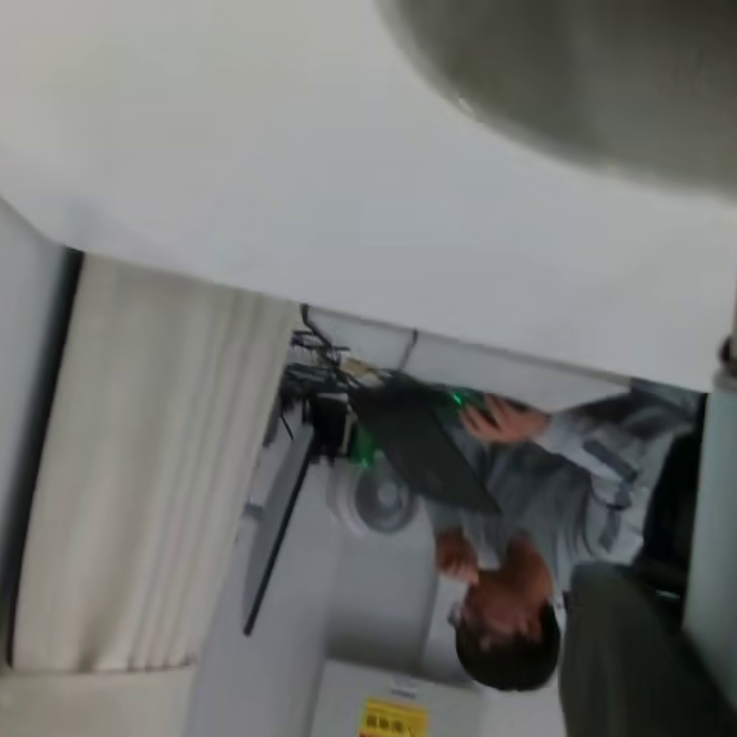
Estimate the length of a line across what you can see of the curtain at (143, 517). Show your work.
True size ≈ 18.8 cm
Edges: (35, 492), (233, 539)
Size in the image = √((233 - 35)² + (539 - 492)²) = 204 px
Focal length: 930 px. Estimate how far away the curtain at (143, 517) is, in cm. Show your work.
Depth = focal length · true size / size in the image = 930 · 18.8 / 204 = 85.7 cm
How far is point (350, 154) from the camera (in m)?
0.406
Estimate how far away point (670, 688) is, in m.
0.091
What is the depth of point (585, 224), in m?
0.425
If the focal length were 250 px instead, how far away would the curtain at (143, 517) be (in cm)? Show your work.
Depth = focal length · true size / size in the image = 250 · 18.8 / 204 = 23.0 cm
